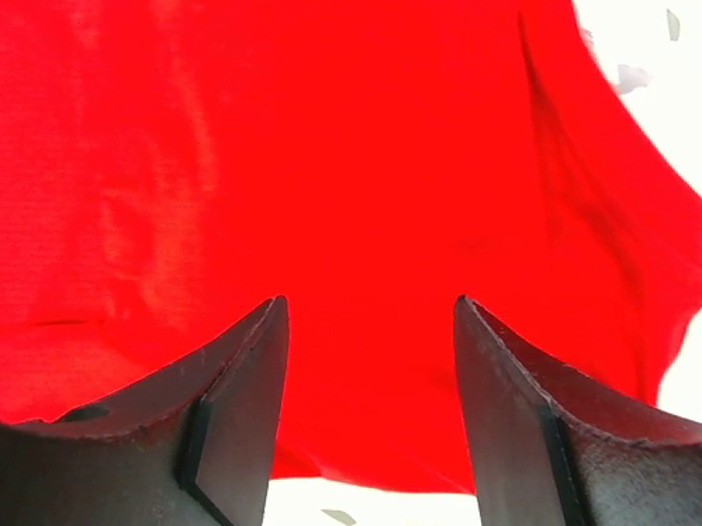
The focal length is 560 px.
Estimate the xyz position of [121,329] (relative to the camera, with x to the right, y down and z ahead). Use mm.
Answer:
(-97, 28, 240)

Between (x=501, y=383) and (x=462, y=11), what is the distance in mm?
131

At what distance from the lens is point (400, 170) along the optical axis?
0.196 meters

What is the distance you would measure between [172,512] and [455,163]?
15.0 cm

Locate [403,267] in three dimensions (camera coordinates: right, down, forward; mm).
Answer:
(19, 2, 206)

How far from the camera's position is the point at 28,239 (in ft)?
0.781

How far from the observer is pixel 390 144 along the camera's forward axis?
0.194m

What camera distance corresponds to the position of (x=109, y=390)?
0.254m

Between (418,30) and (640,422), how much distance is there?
14.9 cm

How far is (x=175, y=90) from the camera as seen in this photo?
0.206 meters

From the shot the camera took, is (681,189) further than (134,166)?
No

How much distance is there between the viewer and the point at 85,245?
0.765 feet

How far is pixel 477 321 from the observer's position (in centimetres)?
12.3

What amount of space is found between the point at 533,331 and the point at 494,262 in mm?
31

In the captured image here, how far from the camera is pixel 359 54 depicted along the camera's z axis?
0.187m

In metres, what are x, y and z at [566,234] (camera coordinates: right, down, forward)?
(0.075, -0.010, 0.189)

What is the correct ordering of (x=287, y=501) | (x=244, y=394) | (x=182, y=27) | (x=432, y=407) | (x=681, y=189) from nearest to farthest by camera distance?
1. (x=244, y=394)
2. (x=681, y=189)
3. (x=182, y=27)
4. (x=432, y=407)
5. (x=287, y=501)

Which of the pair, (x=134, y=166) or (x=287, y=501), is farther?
(x=287, y=501)

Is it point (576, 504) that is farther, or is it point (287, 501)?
point (287, 501)

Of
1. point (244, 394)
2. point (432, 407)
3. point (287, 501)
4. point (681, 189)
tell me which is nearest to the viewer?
point (244, 394)

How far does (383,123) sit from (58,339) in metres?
0.172

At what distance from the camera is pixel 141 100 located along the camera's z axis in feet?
0.687

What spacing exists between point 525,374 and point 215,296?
15.9 cm
